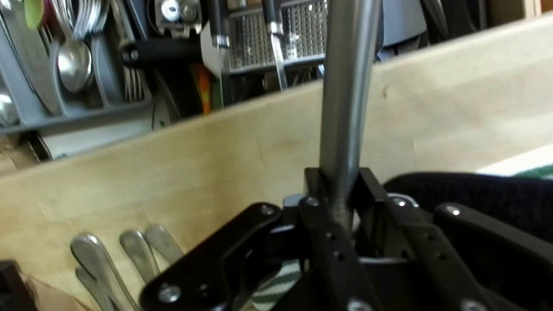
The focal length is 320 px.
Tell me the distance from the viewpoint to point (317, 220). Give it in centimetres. About 11 centimetres.
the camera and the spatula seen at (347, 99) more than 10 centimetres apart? Yes
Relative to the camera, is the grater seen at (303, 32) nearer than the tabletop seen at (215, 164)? No
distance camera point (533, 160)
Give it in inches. 8 inches.
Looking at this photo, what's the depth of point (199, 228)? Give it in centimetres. Point (199, 228) sits about 25 centimetres away.
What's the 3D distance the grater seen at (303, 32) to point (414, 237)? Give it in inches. That's roughly 10 inches.
